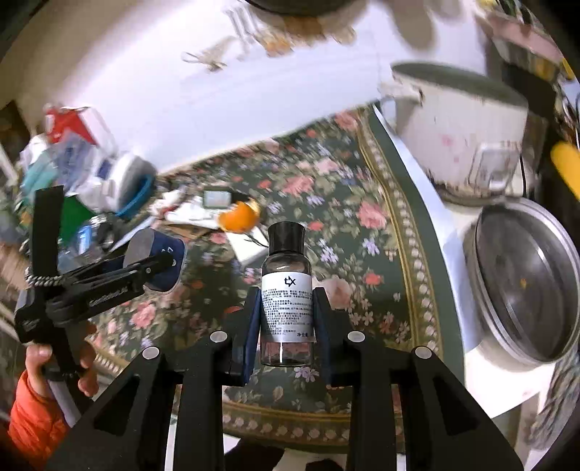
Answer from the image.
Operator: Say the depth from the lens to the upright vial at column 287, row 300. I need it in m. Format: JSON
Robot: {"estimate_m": 0.110}
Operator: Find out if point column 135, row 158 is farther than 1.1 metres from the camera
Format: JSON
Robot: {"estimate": false}
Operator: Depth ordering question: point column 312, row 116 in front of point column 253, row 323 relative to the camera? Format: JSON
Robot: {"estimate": false}
